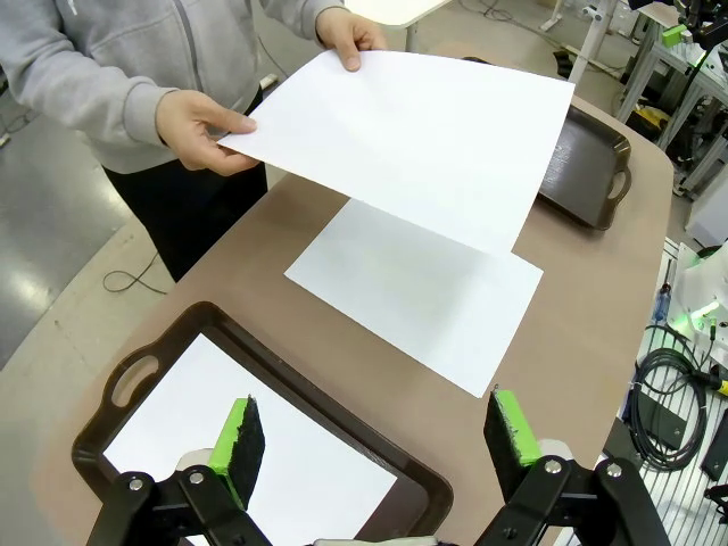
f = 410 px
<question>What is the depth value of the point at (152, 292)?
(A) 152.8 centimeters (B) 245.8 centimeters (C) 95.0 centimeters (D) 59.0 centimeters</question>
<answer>A</answer>
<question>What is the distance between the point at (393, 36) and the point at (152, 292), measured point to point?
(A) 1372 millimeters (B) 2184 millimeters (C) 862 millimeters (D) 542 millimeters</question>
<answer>B</answer>
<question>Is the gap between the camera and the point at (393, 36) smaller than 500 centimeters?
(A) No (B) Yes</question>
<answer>B</answer>
